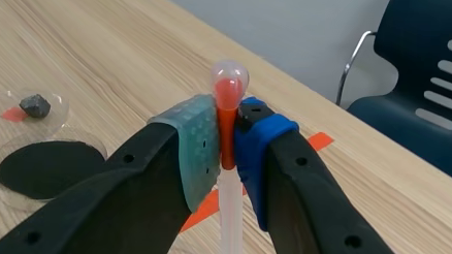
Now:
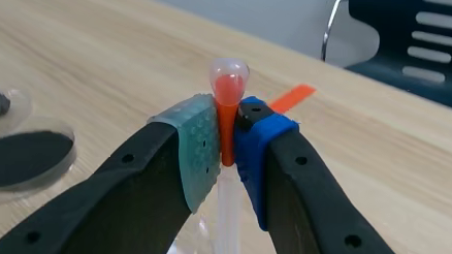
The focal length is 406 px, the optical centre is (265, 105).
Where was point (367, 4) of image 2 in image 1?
[393, 43]
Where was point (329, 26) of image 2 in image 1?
[352, 57]
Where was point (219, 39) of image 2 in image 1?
[249, 69]
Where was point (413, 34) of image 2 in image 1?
[432, 79]
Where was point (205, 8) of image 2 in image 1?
[235, 17]
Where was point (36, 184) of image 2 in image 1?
hidden
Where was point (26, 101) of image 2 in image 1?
[64, 107]
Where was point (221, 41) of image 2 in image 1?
[251, 71]
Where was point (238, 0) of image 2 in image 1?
[268, 15]
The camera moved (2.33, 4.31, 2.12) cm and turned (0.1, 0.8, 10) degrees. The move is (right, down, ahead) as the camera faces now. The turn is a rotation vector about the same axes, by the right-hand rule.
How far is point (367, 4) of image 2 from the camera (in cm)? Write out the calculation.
Same point in image 1: (393, 43)
Lens distortion: small
Without the rotation = (393, 43) rotated by (-0.1, -0.8, -10) degrees = (374, 23)
Shift in y = 23 - 4 = 19 px
Pixels from centre = 23 - 105 = -82 px
Depth = (focal length * move down - pixels from centre * move ahead) / shift = (406 * 4.31 - (-82) * 2.12) / 19 = (1749.86 - (-173.84)) / 19 = 1923.7 / 19 = 101.2 cm
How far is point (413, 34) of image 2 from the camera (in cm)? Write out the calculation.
Same point in image 1: (432, 79)
Lens distortion: small
Without the rotation = (432, 79) rotated by (-0.1, -0.8, -10) degrees = (418, 52)
Shift in y = 52 - 34 = 18 px
Pixels from centre = 52 - 105 = -53 px
Depth = (focal length * move down - pixels from centre * move ahead) / shift = (406 * 4.31 - (-53) * 2.12) / 18 = (1749.86 - (-112.36)) / 18 = 1862.22 / 18 = 103.5 cm
